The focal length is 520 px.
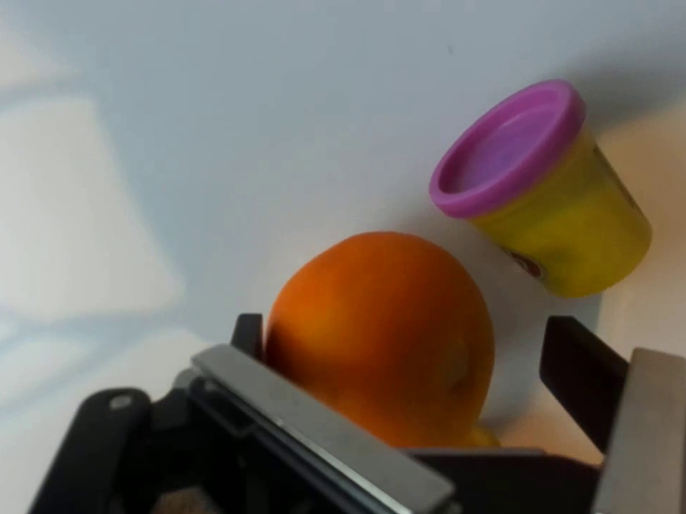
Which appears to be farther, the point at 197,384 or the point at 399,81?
the point at 399,81

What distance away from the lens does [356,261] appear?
158 millimetres

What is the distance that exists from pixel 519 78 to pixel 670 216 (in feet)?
0.250

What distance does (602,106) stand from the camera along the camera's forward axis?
188 mm

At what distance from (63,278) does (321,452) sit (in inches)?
6.68

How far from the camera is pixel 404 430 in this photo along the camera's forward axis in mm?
144

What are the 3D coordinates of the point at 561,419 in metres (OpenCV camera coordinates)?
(0.090, 0.068, 0.225)

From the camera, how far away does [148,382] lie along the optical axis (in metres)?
0.221

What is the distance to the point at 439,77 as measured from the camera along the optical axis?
0.186m

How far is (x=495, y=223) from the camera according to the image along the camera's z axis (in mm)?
159

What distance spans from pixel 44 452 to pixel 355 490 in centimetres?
21.6

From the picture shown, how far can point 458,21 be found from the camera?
0.592ft

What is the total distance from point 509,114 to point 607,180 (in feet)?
0.121

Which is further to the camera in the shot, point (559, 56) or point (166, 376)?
point (166, 376)

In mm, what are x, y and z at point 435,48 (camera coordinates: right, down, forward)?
(31, -71, 183)

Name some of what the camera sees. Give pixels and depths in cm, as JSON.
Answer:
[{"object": "orange", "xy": [383, 307], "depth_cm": 14.8}, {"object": "purple-lidded modelling-dough tub", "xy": [562, 206], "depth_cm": 15.2}, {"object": "desk", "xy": [53, 185], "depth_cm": 19.8}]

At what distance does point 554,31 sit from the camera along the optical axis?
0.181 m

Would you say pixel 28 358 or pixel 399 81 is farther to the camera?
pixel 28 358
